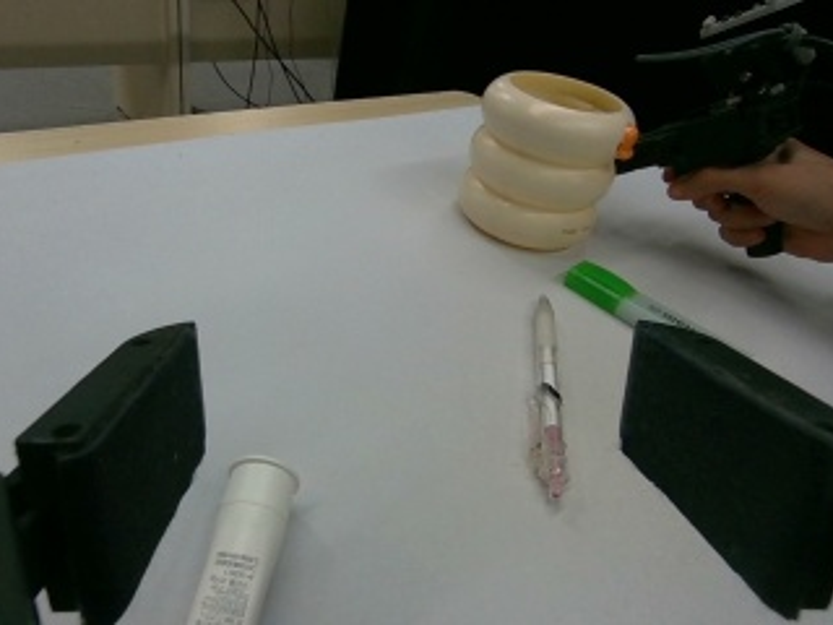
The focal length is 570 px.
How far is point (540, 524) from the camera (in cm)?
22.6
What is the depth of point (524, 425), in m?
0.267
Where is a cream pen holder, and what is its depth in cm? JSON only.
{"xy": [550, 136], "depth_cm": 35.6}
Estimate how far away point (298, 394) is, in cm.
25.9
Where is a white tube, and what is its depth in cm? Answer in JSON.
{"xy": [245, 550], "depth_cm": 17.6}
